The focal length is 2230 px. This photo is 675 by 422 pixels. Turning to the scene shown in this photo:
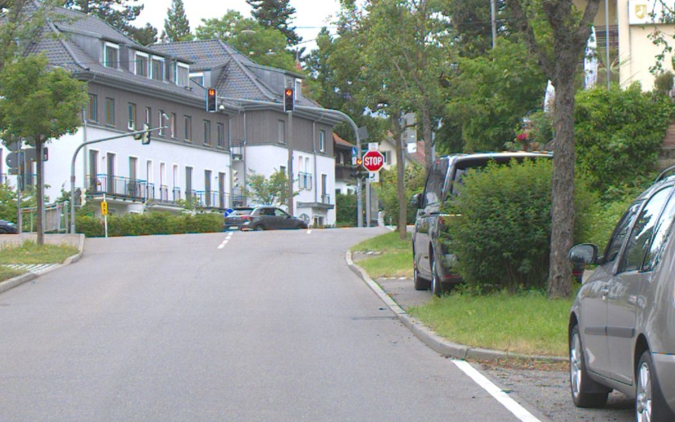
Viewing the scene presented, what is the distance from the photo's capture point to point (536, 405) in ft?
51.4

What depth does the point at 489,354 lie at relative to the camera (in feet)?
63.0

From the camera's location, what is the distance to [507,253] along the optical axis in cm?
2484

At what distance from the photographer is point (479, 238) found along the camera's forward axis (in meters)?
25.1

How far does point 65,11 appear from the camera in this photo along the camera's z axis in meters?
37.7

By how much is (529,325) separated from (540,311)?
1.33 meters

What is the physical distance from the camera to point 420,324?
2473cm

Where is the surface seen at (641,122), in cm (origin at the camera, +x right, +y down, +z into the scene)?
(560, -162, 4122)

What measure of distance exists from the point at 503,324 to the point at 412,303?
7.42m

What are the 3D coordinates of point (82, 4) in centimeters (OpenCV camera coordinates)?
(-423, -341, 3687)

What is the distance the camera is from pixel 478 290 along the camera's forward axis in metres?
25.3

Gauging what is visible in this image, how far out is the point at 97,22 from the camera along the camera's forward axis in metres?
37.3

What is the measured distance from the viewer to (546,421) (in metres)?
14.7

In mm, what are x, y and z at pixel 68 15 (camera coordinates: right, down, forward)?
(-4523, -3275, 37341)
